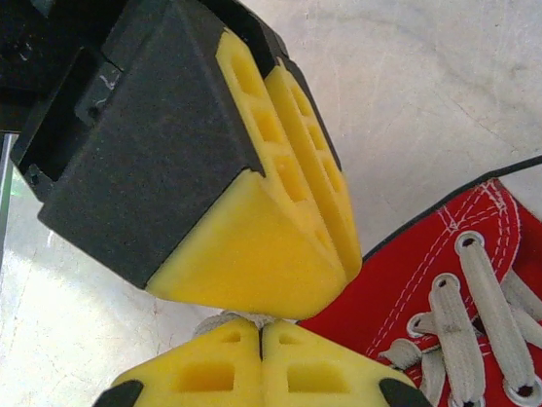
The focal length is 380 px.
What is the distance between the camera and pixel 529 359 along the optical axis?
4.26 inches

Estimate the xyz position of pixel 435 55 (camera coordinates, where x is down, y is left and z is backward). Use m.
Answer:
(-0.080, -0.088, -0.207)

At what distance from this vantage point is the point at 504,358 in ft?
0.36

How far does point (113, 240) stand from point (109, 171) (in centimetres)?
1.4

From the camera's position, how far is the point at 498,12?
0.20 metres

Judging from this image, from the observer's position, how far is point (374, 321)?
141 mm

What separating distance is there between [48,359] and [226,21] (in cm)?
24.7

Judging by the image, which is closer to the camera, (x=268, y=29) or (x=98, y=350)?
(x=268, y=29)

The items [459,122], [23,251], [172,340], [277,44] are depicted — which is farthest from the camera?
[23,251]

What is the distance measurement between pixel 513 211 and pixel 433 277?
3.3cm

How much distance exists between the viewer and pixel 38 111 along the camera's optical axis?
0.09m

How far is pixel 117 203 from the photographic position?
77 mm

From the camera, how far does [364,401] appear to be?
5.9 cm

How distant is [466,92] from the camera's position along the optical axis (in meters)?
0.19

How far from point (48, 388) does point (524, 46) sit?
33.1 cm

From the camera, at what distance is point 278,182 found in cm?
7.3

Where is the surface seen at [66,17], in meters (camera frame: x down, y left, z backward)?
(-0.037, 0.041, -0.073)

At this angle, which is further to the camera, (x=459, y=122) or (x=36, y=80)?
(x=459, y=122)

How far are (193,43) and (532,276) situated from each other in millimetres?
122

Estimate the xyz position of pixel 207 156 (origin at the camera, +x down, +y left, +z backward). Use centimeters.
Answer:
(-0.8, 1.1, -6.8)

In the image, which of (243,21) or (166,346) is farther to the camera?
(166,346)

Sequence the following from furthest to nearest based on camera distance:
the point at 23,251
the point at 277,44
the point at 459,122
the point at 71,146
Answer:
the point at 23,251 → the point at 459,122 → the point at 277,44 → the point at 71,146

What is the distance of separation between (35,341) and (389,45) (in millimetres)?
300
